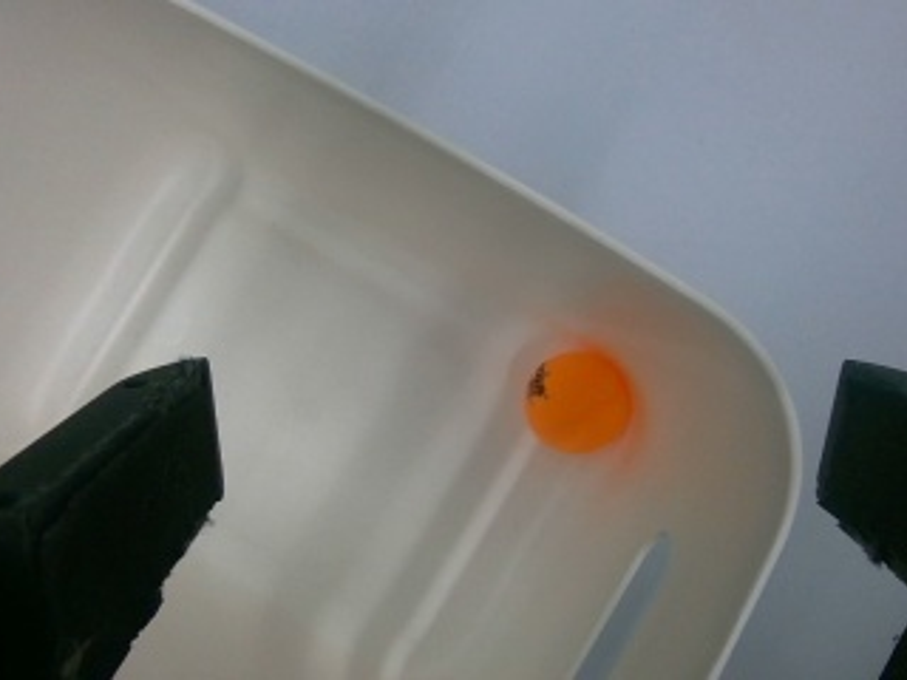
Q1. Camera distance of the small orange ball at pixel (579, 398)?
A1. 10.3 in or so.

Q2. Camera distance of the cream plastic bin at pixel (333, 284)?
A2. 11.0 in or so.

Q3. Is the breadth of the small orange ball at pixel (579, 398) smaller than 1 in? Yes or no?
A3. No

